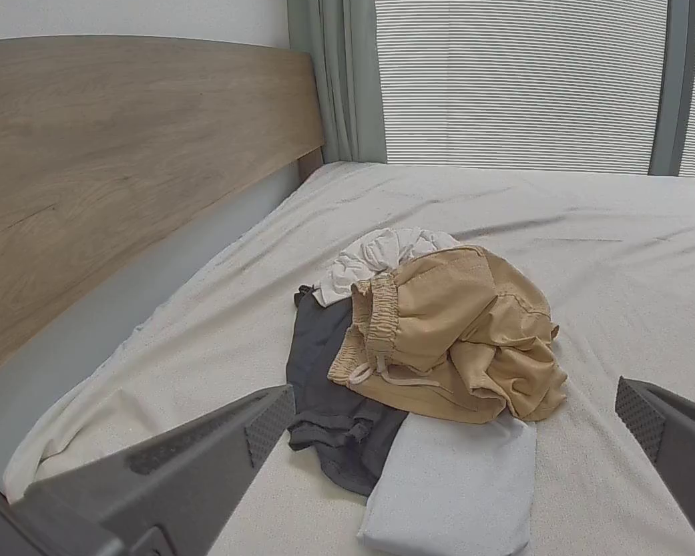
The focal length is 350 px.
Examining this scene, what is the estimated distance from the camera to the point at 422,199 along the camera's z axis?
1007 mm

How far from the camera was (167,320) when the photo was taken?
596mm

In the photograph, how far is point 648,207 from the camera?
799mm

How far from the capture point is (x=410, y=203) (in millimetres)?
982

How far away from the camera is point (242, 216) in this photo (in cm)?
98.0

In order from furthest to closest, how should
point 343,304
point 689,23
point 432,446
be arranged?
point 689,23
point 343,304
point 432,446

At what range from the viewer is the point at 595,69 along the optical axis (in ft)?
3.439

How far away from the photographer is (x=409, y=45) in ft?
4.061

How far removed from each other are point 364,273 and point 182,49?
2.069 ft

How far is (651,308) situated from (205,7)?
1.244 meters

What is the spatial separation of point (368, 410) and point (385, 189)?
85.9 cm

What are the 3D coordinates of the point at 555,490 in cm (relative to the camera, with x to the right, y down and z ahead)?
(19.4, 23.0, 29.0)

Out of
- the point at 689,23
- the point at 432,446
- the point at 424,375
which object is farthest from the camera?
the point at 689,23

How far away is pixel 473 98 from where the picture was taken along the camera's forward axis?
1271mm

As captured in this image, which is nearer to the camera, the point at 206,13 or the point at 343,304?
the point at 343,304

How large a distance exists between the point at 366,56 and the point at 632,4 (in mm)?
1216

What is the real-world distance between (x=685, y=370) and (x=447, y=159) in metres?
1.291

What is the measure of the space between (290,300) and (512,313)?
38.6 cm

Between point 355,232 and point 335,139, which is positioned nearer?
point 355,232

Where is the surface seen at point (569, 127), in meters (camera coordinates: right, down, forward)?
(0.961, -0.653, 1.212)

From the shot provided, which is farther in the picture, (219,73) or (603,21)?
(603,21)

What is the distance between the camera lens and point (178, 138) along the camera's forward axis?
695mm

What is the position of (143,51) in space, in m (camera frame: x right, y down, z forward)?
(-0.425, -0.405, 0.563)
